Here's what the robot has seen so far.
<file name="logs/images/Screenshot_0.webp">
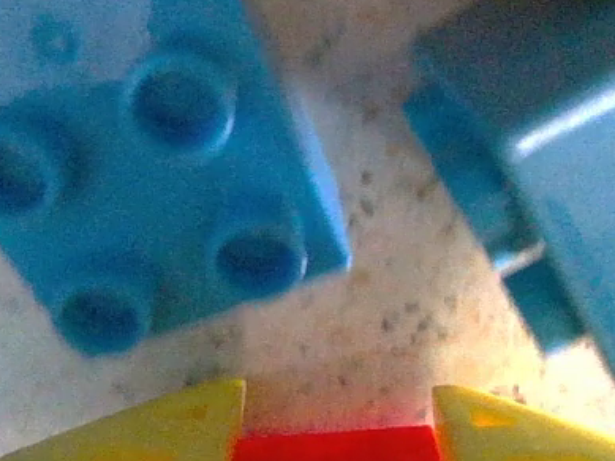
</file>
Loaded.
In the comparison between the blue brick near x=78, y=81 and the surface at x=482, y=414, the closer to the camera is the blue brick near x=78, y=81.
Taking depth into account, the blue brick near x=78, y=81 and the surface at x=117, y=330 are 2.6cm apart.
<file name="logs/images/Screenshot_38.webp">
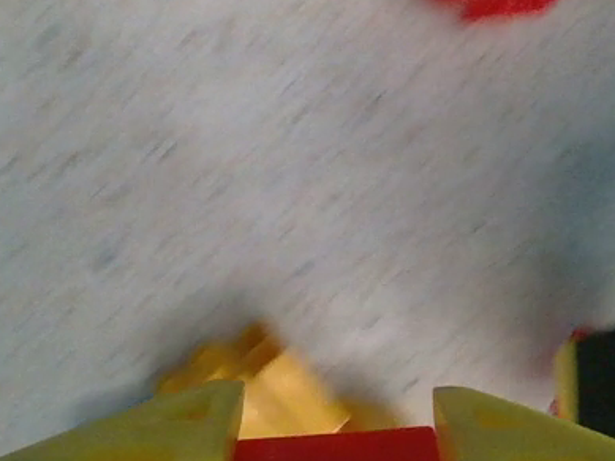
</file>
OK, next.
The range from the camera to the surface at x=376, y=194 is 23.8cm.
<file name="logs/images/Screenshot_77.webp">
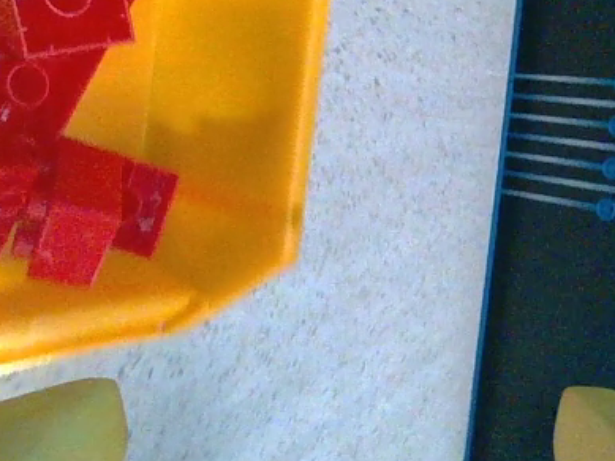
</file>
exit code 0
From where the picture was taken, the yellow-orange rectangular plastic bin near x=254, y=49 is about 21.1cm away.
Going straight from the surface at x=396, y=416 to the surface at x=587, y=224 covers 24.3cm.
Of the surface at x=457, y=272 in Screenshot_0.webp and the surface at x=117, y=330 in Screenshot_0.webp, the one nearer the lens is the surface at x=117, y=330 in Screenshot_0.webp.
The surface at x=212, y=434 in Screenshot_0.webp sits 7.4cm from the camera.
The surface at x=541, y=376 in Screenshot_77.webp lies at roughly 59.9cm from the camera.
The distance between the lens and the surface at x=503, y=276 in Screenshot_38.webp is 26.8cm.
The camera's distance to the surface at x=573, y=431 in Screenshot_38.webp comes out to 7.4cm.
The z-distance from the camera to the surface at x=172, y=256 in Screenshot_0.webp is 6.1cm.
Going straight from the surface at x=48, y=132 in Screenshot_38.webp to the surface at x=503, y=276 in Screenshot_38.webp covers 19.0cm.
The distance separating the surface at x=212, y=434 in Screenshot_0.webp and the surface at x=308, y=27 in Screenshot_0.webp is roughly 4.9cm.
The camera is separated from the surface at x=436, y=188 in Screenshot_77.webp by 46.4cm.
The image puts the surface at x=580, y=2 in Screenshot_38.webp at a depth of 24.8cm.
